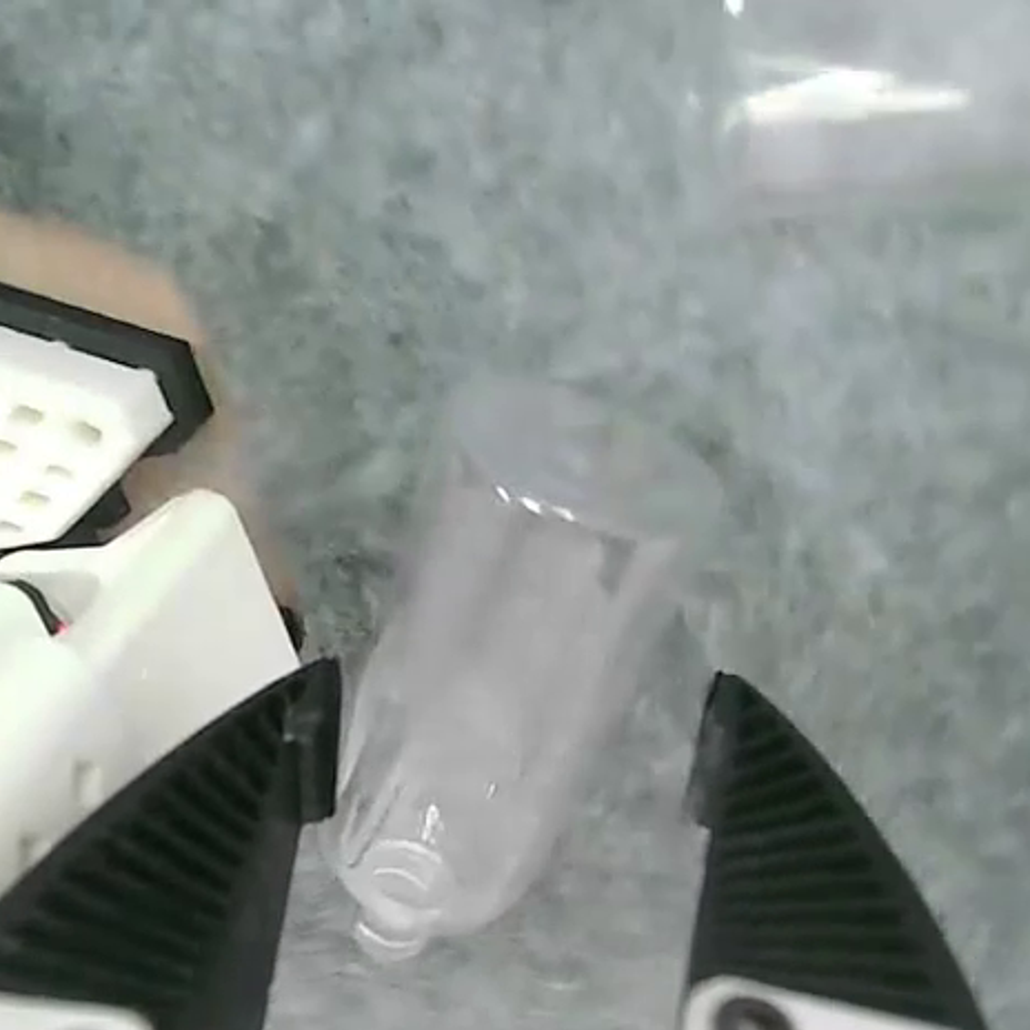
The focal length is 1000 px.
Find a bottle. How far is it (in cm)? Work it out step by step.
Pixel: (540, 558)
Edges: (376, 641), (619, 719)
Size in the image = √((619 − 376)² + (719 − 641)²) = 255 px
True size ≈ 4.8 cm
Depth = focal length × true size ÷ size in the image = 1000 × 4.8 ÷ 255 = 18.8 cm
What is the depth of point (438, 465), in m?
0.171
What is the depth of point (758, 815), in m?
0.104
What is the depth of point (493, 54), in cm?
14.0
